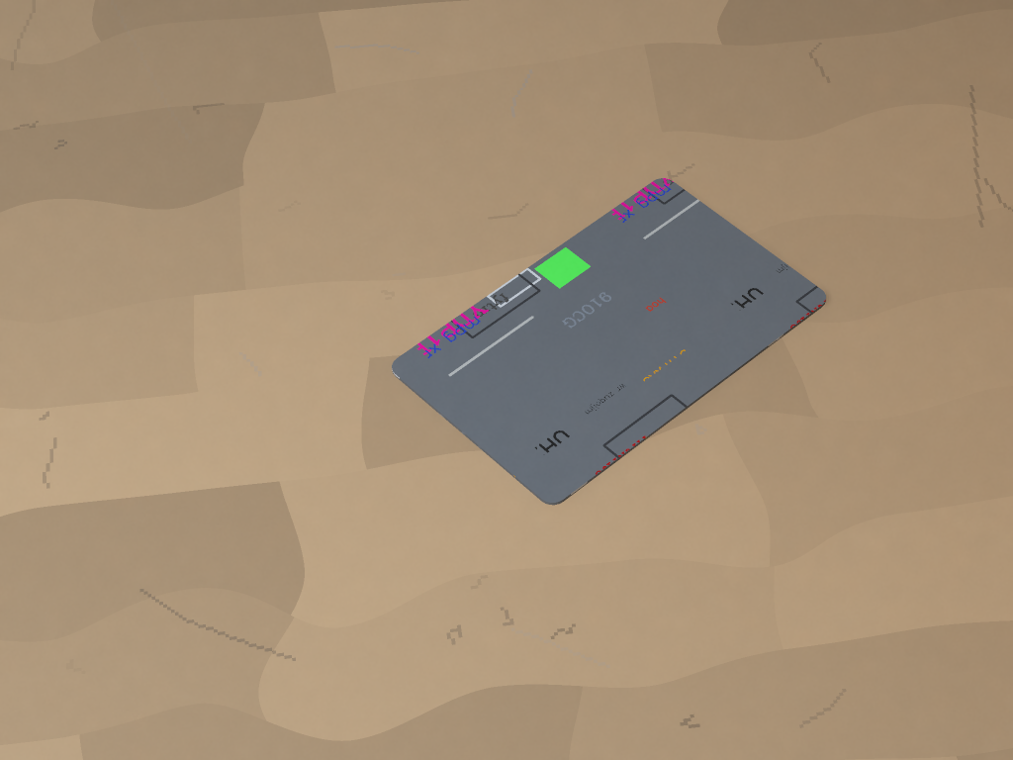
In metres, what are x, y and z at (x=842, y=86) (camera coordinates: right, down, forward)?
(0.082, -0.071, 0.587)

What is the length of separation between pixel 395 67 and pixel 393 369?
99 millimetres

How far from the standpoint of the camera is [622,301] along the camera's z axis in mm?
543

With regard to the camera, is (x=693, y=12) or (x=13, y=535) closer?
(x=13, y=535)

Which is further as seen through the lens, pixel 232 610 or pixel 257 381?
pixel 257 381

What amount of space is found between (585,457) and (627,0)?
14.8cm

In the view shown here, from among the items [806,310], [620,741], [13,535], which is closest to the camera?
[620,741]

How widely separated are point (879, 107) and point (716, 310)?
0.08 metres

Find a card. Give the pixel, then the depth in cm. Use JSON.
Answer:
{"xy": [607, 338], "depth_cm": 53.6}

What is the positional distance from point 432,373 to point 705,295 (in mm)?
65

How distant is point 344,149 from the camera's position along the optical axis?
578mm

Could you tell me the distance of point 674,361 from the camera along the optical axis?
1.743 ft

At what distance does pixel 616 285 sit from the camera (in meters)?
0.55

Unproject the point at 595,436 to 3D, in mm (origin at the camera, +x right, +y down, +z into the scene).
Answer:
(19, 12, 518)

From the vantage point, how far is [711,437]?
0.52m

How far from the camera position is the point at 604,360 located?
0.53 meters

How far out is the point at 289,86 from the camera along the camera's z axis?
59.3 centimetres

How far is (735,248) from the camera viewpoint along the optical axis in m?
0.55
